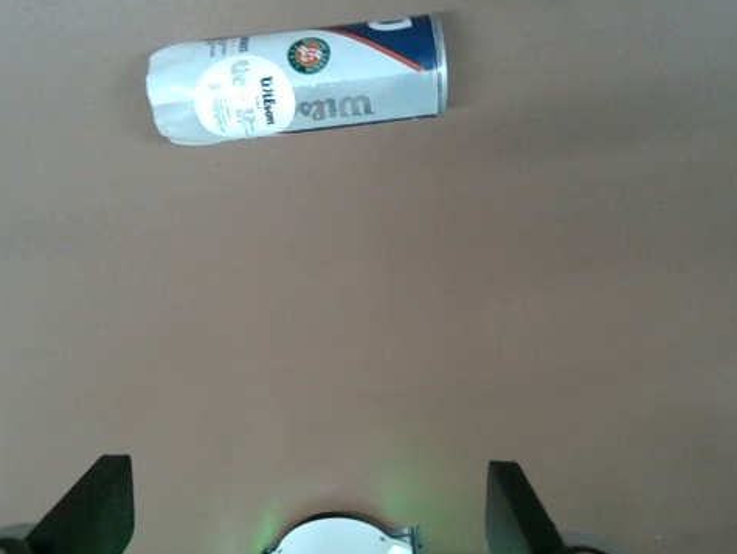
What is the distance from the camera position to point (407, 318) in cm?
59.8

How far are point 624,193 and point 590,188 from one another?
3.2 centimetres

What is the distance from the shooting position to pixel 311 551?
0.694m

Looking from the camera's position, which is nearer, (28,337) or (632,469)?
(28,337)

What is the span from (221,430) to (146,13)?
0.422 metres

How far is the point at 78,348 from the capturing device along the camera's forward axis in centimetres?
59.2

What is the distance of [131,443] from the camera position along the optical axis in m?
0.654

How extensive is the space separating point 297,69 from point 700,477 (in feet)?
2.197

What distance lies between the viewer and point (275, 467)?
26.91 inches

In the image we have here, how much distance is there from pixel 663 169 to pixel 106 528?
53.9 cm

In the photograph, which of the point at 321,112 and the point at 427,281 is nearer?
the point at 321,112

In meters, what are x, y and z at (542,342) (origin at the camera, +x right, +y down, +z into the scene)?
(0.177, 0.066, 0.621)

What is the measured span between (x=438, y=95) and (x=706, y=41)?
0.241 m

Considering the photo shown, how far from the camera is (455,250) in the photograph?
1.853 ft

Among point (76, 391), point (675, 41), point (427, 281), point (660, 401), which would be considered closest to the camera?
point (675, 41)

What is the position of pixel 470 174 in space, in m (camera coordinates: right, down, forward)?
(0.089, -0.090, 0.530)

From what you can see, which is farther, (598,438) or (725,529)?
(725,529)

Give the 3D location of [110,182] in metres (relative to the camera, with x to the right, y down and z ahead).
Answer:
(-0.224, -0.082, 0.513)

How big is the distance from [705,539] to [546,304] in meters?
0.444

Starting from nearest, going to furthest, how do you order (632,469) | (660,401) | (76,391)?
(76,391), (660,401), (632,469)

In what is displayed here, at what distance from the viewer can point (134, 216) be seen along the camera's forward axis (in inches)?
20.82

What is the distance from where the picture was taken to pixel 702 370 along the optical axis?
2.140 ft

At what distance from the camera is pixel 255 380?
62.3 cm
